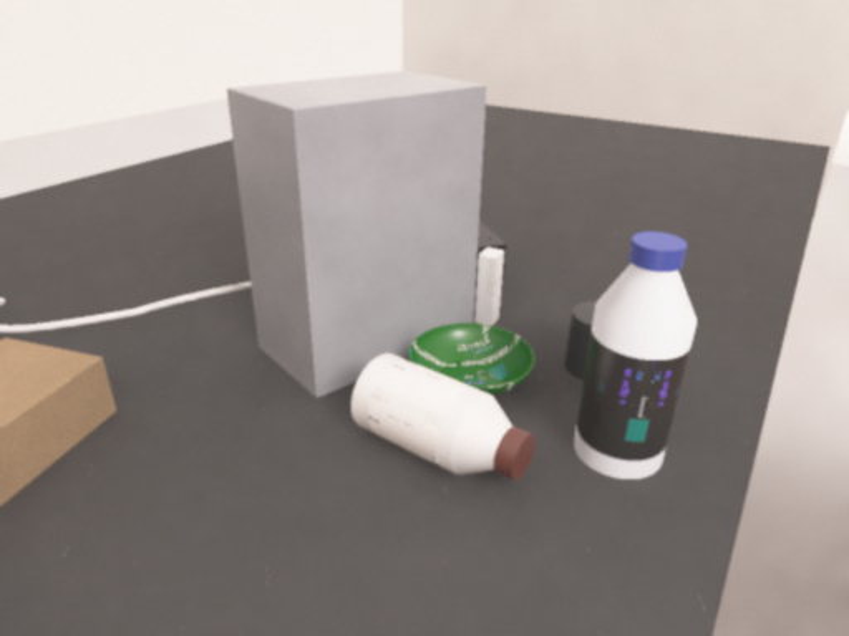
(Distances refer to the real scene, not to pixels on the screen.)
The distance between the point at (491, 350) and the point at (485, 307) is 0.063 metres.
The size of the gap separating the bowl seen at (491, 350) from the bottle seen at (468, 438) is 0.008 metres.
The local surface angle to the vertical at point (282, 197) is 0°.
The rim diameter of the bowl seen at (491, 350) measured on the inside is 0.095 metres.
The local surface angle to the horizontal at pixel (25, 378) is 0°.
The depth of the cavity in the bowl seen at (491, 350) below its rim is 0.023 metres.
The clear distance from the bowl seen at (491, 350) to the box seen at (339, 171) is 0.006 metres.
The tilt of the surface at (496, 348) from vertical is 47°.
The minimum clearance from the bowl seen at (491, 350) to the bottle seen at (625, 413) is 0.048 metres.
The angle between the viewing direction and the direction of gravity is 62°.
